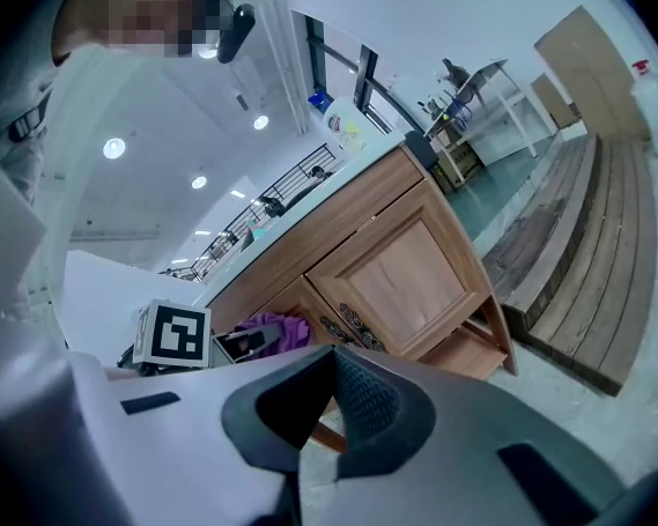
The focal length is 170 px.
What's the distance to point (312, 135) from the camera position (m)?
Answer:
5.383 metres.
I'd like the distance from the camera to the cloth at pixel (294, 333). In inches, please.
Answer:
11.1 inches.
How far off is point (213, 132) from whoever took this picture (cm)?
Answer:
348.7 centimetres.
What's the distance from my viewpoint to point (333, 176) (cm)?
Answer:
27.4 centimetres.
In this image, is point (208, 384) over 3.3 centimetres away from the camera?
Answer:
Yes.
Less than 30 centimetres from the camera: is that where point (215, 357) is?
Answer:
Yes.
